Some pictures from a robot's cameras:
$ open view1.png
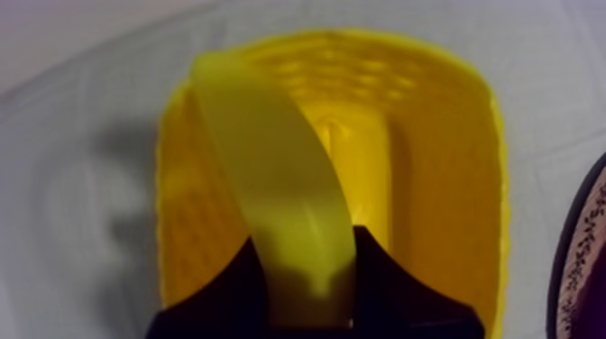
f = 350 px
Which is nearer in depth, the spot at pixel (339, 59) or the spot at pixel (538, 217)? The spot at pixel (339, 59)
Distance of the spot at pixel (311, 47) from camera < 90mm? No
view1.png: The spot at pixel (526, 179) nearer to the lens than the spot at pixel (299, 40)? No
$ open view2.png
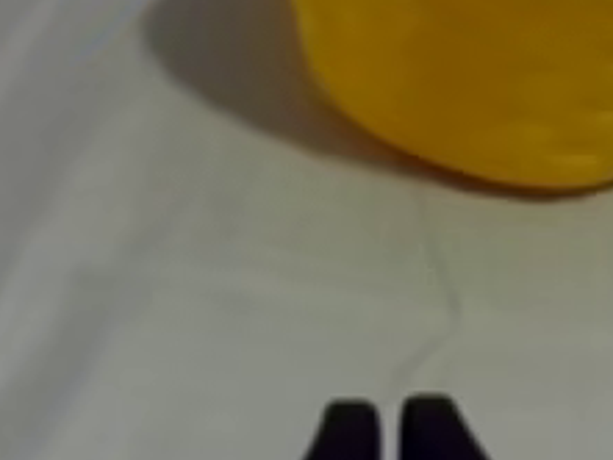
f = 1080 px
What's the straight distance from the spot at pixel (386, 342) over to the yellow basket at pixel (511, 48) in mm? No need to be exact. Roughly 103mm
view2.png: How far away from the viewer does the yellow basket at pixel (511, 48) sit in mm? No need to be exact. Roughly 335mm
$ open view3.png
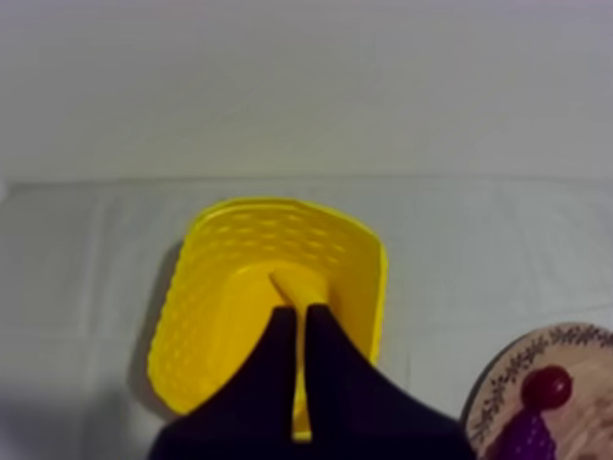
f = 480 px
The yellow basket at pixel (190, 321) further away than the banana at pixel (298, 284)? No
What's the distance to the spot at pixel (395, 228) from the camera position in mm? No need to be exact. Roughly 602mm
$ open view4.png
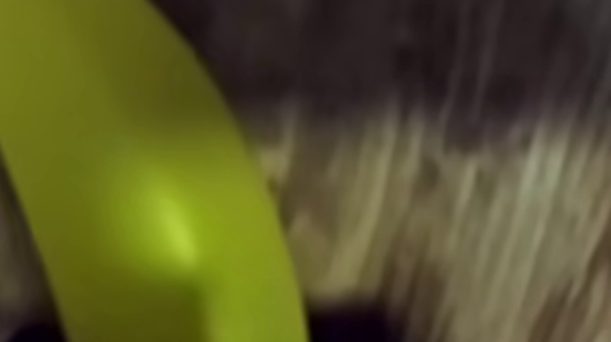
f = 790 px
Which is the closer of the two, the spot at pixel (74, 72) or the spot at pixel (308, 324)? The spot at pixel (74, 72)
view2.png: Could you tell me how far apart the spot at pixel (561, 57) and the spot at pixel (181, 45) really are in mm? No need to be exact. Roughly 178mm
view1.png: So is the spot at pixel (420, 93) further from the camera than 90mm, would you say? Yes
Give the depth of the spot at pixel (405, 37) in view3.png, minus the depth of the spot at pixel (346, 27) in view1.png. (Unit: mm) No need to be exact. 172mm
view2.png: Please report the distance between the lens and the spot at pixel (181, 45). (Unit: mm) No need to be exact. Roughly 448mm
